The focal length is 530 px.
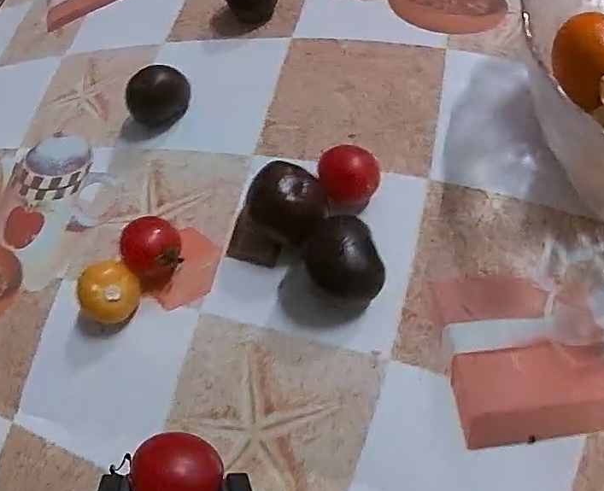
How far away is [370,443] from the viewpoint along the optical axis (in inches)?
5.69

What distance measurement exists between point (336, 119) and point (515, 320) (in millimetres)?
96

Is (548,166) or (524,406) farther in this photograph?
(548,166)

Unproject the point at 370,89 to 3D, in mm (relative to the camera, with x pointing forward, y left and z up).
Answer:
(198, -28, 61)

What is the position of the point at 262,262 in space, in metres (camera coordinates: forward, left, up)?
(0.177, 0.013, -0.006)

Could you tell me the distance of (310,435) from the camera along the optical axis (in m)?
0.15

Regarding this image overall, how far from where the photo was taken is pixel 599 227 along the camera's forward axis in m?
0.16

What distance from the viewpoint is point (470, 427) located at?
0.460 feet

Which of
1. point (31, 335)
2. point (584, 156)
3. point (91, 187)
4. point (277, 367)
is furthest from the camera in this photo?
point (91, 187)

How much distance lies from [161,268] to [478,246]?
105 mm

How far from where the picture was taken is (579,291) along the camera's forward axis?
0.15 metres

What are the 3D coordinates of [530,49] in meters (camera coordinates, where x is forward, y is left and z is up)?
(0.134, -0.067, 0.058)

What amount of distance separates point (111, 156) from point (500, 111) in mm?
158

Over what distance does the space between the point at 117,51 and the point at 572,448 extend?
257 mm

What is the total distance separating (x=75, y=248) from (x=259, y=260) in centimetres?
8.0

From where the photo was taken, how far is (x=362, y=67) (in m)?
0.20

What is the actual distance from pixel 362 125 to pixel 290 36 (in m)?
0.06

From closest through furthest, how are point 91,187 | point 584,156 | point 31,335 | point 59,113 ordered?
point 584,156 → point 31,335 → point 91,187 → point 59,113

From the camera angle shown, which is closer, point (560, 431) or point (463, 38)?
point (560, 431)

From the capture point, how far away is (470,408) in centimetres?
14.3

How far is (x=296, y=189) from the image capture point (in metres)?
0.16

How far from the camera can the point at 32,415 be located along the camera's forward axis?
0.568 ft

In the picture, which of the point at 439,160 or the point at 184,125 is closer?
the point at 439,160
